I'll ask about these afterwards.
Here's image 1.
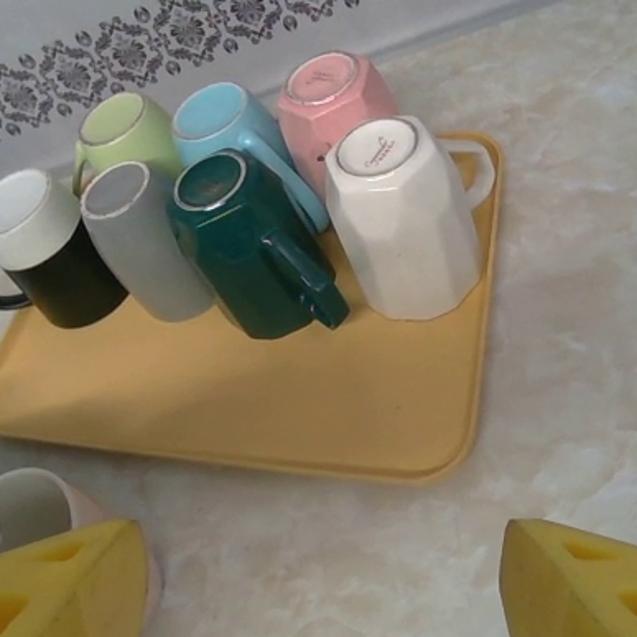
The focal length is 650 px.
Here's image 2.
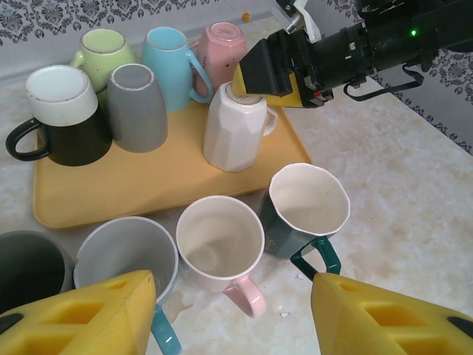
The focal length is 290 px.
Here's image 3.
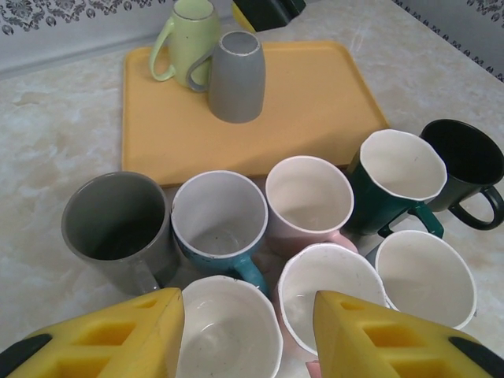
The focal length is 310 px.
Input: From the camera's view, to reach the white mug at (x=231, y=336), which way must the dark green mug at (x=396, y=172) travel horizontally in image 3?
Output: left
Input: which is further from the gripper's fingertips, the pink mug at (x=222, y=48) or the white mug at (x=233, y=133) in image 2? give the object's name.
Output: the pink mug
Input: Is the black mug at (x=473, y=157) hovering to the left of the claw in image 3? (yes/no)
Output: no
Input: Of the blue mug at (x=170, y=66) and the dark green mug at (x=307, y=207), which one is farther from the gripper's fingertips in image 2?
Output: the blue mug
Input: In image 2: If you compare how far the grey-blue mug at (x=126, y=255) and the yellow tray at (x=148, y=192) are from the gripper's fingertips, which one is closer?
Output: the grey-blue mug
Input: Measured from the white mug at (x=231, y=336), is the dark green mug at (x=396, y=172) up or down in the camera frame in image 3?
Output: up
